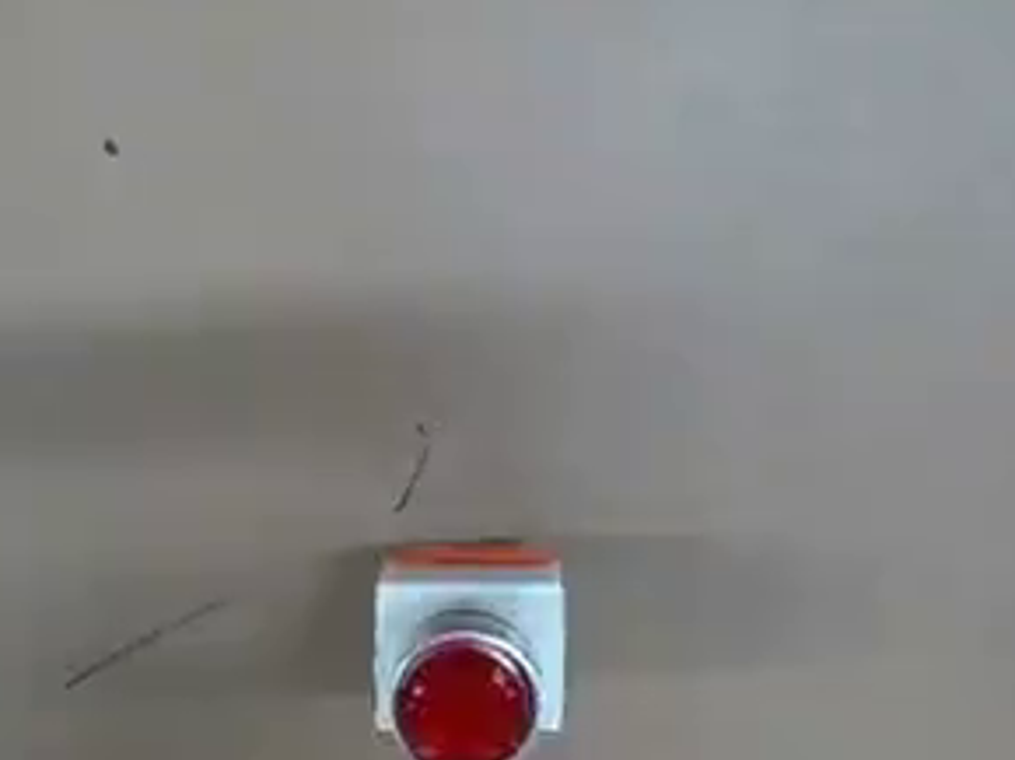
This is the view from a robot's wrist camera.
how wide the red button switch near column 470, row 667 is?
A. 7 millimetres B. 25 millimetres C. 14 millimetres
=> B
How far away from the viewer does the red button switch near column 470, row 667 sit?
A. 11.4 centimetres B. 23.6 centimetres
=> B
